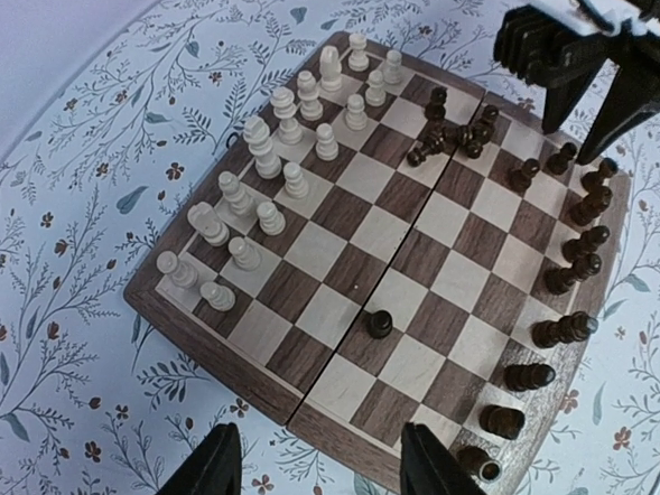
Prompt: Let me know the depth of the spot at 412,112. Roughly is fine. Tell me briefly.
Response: The camera sees the spot at 412,112 at a depth of 27 centimeters.

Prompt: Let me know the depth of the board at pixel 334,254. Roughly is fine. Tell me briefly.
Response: The camera sees the board at pixel 334,254 at a depth of 24 centimeters.

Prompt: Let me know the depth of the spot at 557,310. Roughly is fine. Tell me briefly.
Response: The camera sees the spot at 557,310 at a depth of 22 centimeters.

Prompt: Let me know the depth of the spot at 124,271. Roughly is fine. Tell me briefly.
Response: The camera sees the spot at 124,271 at a depth of 27 centimeters.

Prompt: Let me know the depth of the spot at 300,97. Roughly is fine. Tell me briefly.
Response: The camera sees the spot at 300,97 at a depth of 25 centimeters.

